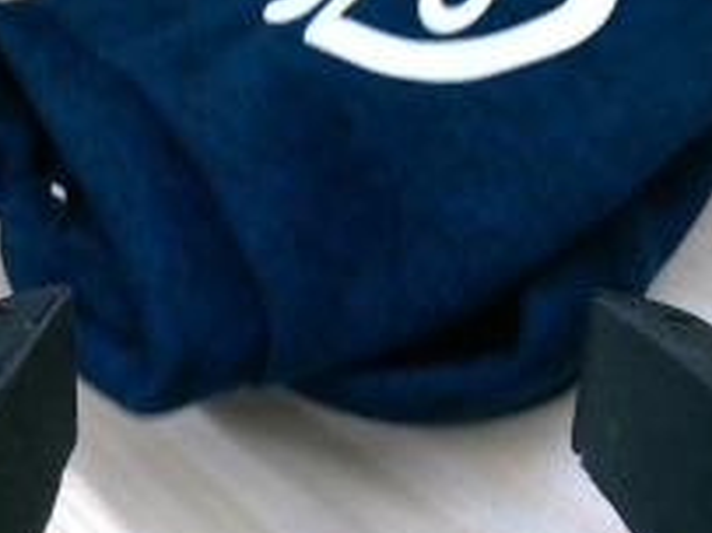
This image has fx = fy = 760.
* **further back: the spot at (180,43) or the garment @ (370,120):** the spot at (180,43)
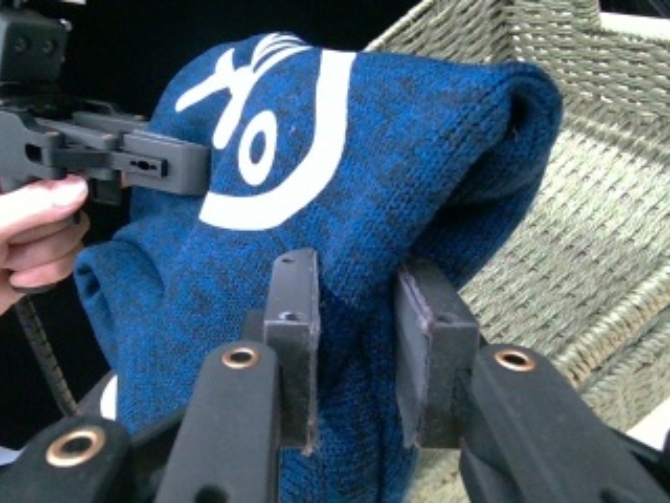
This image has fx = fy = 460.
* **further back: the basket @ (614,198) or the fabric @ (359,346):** the basket
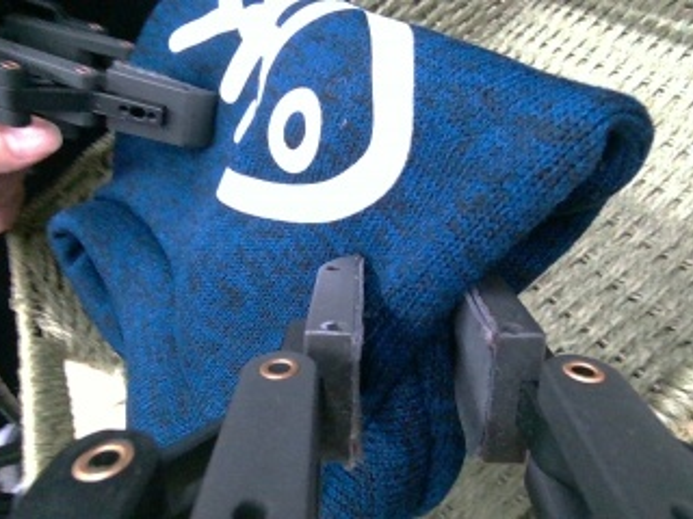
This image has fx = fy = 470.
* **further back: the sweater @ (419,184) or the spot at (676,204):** the spot at (676,204)
